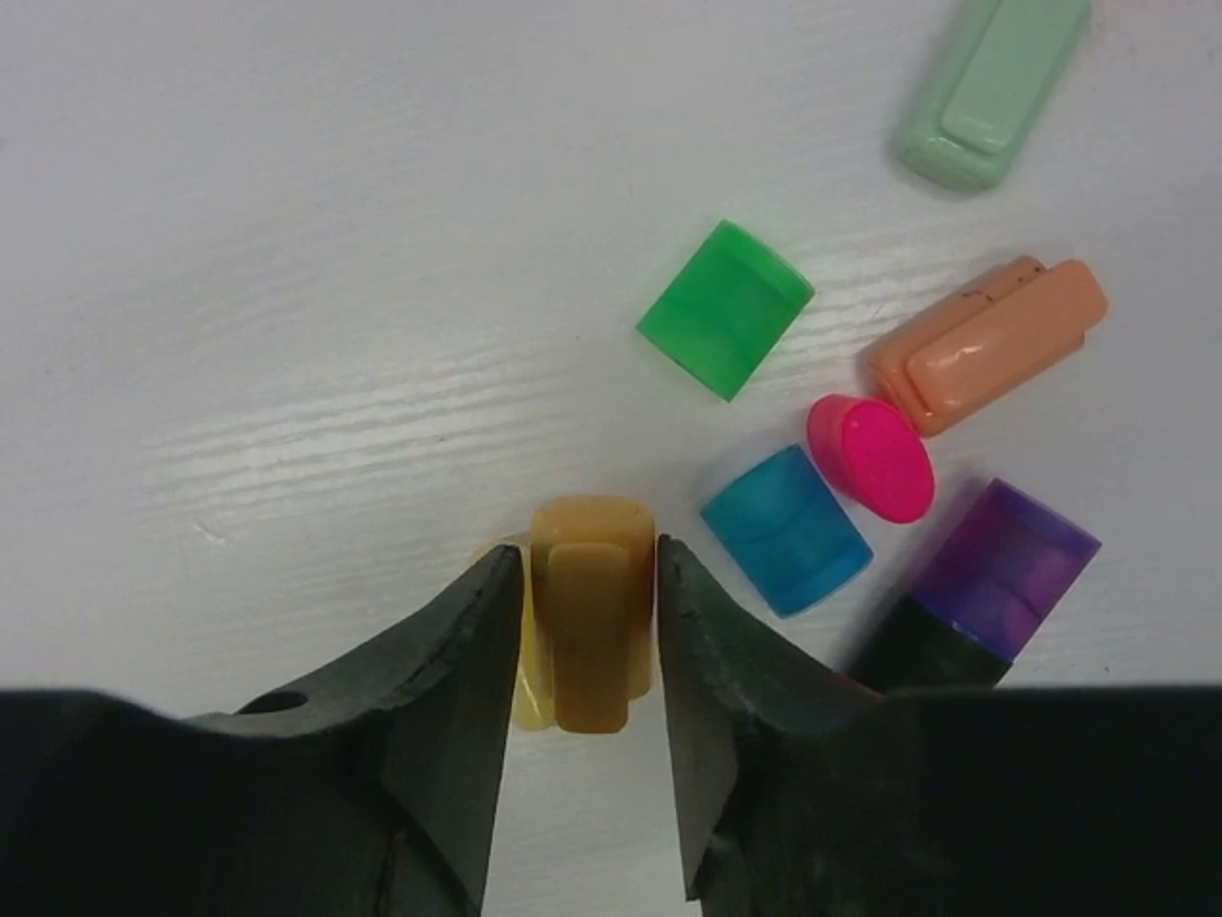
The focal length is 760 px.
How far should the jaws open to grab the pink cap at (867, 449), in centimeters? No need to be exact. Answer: 2
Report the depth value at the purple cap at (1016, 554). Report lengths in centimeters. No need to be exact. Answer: 16
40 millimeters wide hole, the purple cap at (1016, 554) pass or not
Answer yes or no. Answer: yes
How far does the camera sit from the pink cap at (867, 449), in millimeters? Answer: 144
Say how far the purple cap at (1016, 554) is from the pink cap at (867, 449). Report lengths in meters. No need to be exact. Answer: 0.04
